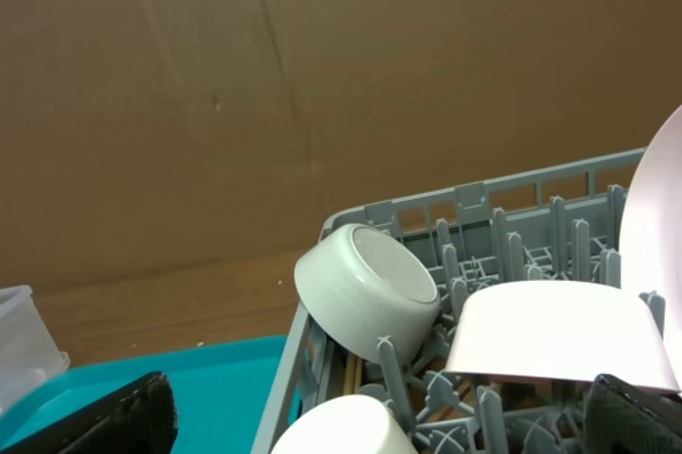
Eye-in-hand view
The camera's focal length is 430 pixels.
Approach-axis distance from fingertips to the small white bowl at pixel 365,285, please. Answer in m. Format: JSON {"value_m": 0.177}
